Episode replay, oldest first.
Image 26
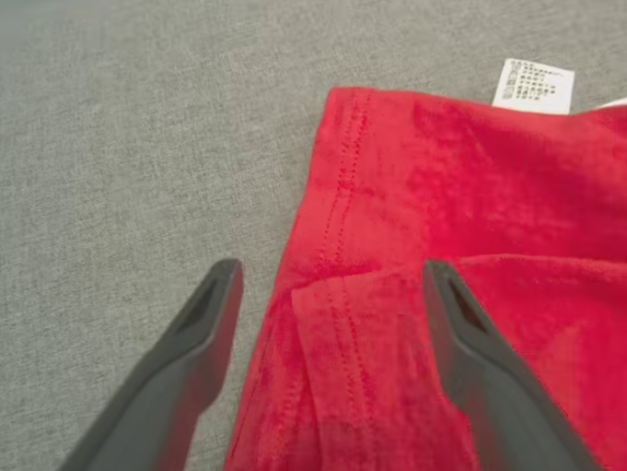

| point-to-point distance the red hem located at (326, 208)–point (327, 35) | 0.102 metres |
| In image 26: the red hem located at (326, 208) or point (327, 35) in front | the red hem located at (326, 208) |
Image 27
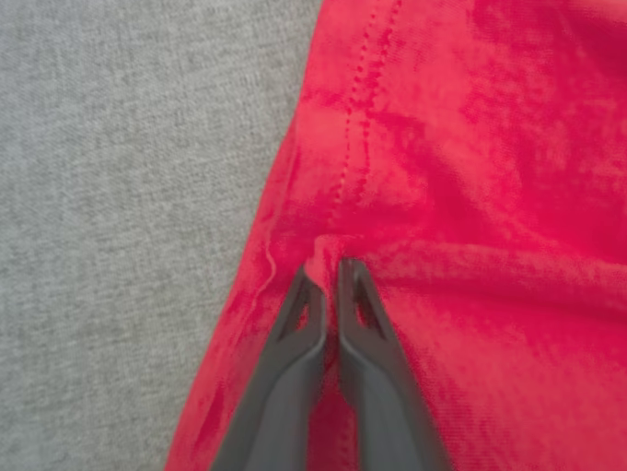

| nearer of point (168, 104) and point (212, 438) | point (212, 438) |
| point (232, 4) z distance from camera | 0.122 metres |
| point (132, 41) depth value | 0.120 metres |
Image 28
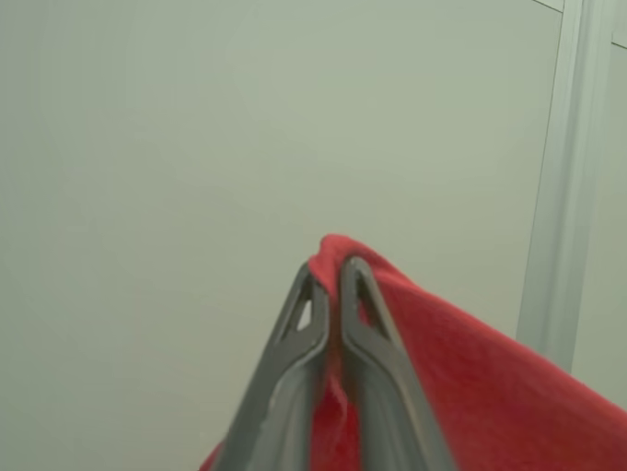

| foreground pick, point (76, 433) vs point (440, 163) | point (76, 433) |
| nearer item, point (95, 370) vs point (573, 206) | point (95, 370) |
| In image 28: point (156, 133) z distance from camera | 0.435 metres |
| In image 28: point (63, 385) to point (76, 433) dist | 0.044 metres |
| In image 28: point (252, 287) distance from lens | 0.445 metres |
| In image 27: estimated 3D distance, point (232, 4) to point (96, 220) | 0.068 metres |
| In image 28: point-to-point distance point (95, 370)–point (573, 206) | 0.547 metres |
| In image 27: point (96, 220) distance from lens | 0.105 metres |
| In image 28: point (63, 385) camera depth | 0.394 metres |
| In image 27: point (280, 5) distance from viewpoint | 0.121 metres |
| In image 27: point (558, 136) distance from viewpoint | 0.101 metres |
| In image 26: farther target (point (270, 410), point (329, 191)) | point (329, 191) |
